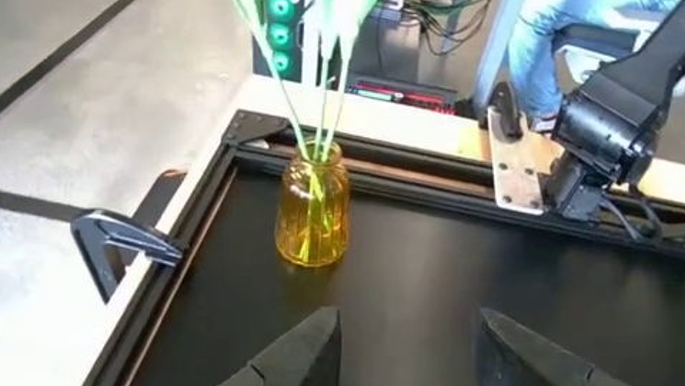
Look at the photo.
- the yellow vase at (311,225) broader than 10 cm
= no
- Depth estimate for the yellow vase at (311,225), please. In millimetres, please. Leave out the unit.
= 390
